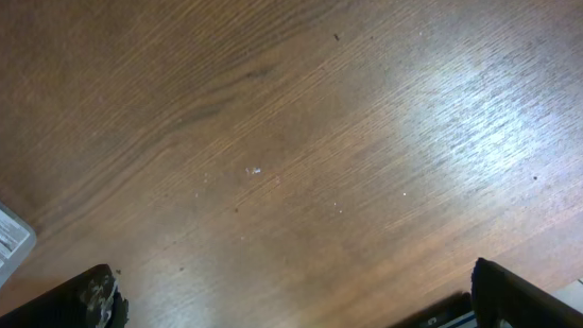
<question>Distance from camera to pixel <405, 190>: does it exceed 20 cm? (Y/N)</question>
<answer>Y</answer>
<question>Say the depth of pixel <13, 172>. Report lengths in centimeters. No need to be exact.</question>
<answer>~28 cm</answer>
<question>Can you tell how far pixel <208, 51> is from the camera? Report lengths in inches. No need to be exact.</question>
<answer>~10 in</answer>
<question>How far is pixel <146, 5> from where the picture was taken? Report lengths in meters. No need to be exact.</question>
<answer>~0.23 m</answer>
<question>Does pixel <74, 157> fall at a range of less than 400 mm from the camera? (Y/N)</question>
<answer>Y</answer>
